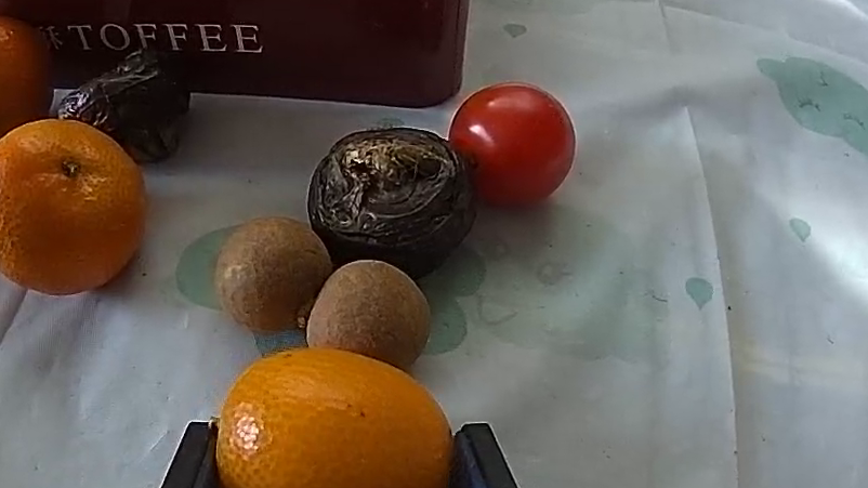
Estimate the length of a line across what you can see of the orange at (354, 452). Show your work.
Physical span ≈ 3.8 cm
Opposite edges: (217, 442), (449, 460)
Span in the image = √((449 - 217)² + (460 - 442)²) = 233 px
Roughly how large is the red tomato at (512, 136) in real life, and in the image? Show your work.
Physical span ≈ 3.0 cm
Opposite edges: (487, 87), (545, 198)
Span in the image = √((545 - 487)² + (198 - 87)²) = 125 px
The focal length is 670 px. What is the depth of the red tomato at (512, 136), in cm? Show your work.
Depth = focal length × physical span / span in the image = 670 × 3.0 / 125 = 16.1 cm
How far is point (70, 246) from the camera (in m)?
0.135
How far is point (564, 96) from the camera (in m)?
0.187
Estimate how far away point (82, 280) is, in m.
0.141
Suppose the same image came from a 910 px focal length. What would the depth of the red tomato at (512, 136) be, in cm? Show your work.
Depth = focal length × physical span / span in the image = 910 × 3.0 / 125 = 21.8 cm
